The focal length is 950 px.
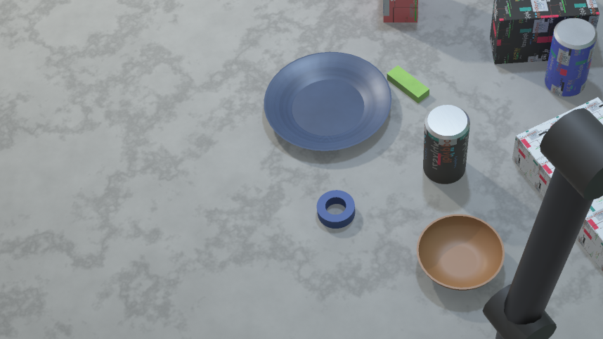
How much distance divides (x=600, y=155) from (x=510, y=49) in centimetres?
74.2

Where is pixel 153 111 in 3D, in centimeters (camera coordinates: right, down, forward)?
(-25.1, -9.8, 161.1)

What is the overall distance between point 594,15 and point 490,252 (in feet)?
1.42

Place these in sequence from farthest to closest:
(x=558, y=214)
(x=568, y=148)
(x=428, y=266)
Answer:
(x=428, y=266) > (x=558, y=214) > (x=568, y=148)

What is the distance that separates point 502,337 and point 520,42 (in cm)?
60.5

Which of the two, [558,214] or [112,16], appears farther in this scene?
[112,16]

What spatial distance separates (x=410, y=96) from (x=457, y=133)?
0.22 metres

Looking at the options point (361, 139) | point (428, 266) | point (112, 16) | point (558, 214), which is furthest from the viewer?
point (112, 16)

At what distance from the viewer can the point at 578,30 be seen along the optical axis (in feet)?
4.84

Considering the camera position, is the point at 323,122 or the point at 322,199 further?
the point at 323,122

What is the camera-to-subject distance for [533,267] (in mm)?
1023

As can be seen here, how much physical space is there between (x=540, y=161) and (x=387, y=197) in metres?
0.23

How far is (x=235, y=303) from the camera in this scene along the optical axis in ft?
4.54

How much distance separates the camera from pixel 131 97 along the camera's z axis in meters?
1.63

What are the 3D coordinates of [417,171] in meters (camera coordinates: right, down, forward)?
(0.182, 0.004, 1.494)

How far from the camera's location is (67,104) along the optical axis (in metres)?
1.64

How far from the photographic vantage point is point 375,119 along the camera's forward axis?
60.67 inches

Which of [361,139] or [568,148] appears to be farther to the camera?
[361,139]

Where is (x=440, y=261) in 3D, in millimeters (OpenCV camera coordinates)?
(203, 134, 1393)

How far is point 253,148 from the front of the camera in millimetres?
1547

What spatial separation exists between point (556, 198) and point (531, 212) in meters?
0.51

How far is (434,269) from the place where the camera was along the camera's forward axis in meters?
1.38

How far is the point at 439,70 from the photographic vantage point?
5.286 feet
